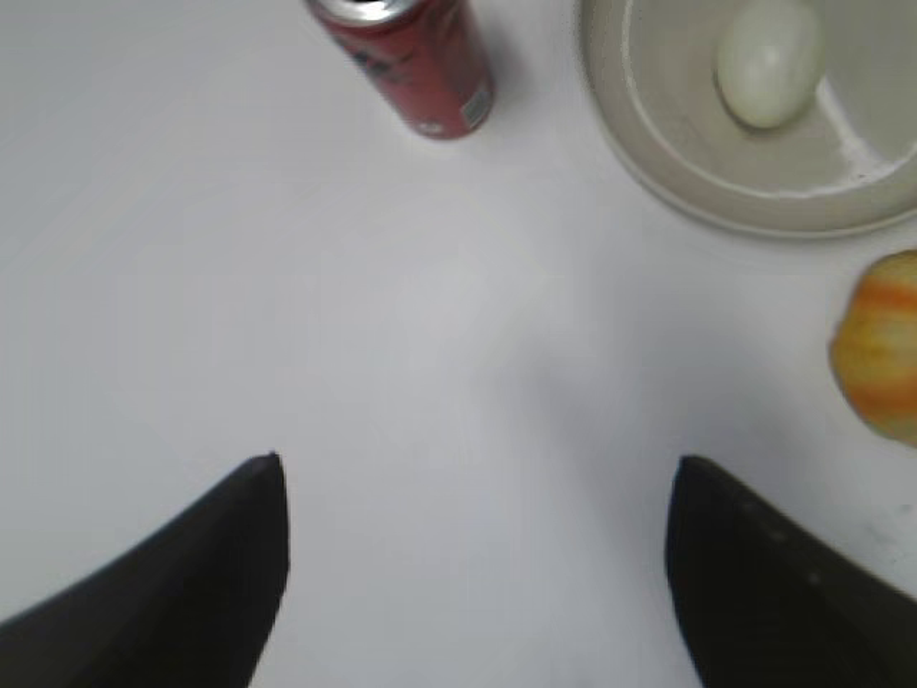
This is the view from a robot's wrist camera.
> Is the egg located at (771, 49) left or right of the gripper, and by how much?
The lateral offset of the egg located at (771, 49) from the gripper fingertips is 14.1 cm to the right.
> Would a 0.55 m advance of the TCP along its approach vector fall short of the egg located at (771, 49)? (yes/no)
no
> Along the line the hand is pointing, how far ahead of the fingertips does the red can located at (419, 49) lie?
Counting only the direction the gripper points, the red can located at (419, 49) is ahead of the jaw tips by 18.9 cm.
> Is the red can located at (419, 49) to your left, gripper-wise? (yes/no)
yes
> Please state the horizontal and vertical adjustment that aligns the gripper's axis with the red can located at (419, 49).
Aligning the claw with the red can located at (419, 49) in gripper coordinates takes 1.9 cm to the left and 7.2 cm up.
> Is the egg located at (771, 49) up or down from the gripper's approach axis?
To aim directly at the egg located at (771, 49), the end effector must shift, in its own frame, up.
